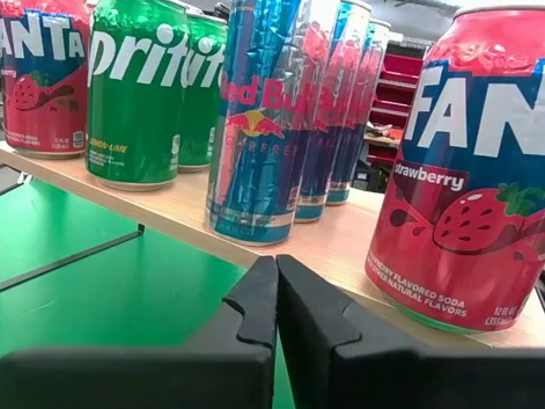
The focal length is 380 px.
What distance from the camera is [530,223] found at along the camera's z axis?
0.14 m

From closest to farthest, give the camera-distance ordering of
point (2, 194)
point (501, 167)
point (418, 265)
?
point (501, 167), point (418, 265), point (2, 194)

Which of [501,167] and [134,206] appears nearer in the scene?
[501,167]

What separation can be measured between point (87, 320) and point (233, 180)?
0.26 metres

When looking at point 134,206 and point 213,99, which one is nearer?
point 134,206

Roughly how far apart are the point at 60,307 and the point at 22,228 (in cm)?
19.3

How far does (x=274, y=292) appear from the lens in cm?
7.9

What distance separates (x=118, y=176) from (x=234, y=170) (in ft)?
0.33

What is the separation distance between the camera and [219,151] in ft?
0.65

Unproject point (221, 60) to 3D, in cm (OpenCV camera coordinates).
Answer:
(-4.1, -11.3, 29.0)

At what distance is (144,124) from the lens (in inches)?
9.33

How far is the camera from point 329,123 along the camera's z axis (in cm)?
23.5

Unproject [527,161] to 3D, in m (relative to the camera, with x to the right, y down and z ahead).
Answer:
(0.088, -0.015, 0.138)

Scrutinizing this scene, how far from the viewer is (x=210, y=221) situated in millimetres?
216

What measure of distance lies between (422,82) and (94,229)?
1.593 ft

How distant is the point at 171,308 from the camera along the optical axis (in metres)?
0.39

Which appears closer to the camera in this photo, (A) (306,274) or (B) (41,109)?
(A) (306,274)

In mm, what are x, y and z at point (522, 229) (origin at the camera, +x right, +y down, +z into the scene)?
(91, 9, 146)

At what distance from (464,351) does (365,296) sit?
0.15m

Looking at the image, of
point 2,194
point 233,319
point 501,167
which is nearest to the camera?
point 233,319

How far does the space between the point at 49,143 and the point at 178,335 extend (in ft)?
0.70

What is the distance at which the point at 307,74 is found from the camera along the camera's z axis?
18.4 centimetres

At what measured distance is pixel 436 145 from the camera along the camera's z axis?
0.15 m
